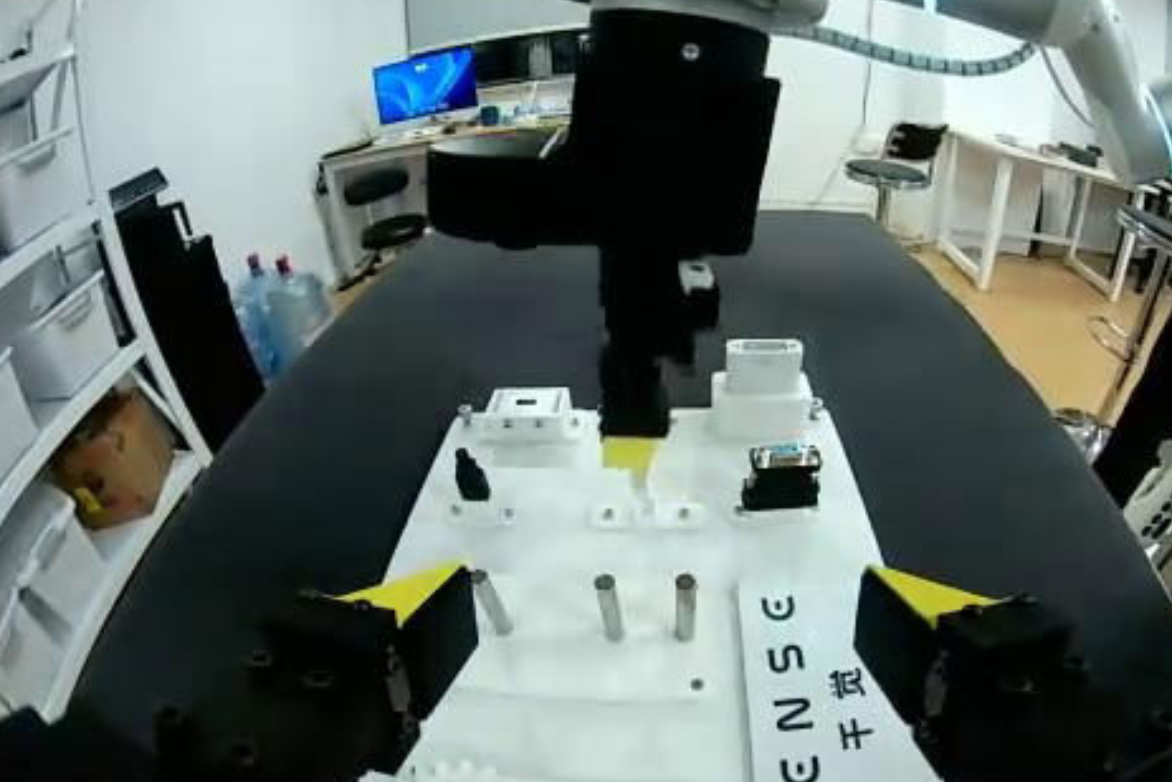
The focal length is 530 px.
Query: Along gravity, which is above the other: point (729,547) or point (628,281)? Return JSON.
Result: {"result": "point (628,281)"}
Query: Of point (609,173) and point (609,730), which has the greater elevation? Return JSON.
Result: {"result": "point (609,173)"}
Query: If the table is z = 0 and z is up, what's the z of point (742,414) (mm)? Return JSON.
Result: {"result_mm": 22}
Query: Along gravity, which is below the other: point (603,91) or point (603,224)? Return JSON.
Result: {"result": "point (603,224)"}
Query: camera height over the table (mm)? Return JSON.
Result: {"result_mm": 213}
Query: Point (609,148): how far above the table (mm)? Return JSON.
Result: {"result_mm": 192}
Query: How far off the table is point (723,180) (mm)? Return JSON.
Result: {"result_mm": 180}
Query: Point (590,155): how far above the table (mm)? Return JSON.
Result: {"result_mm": 190}
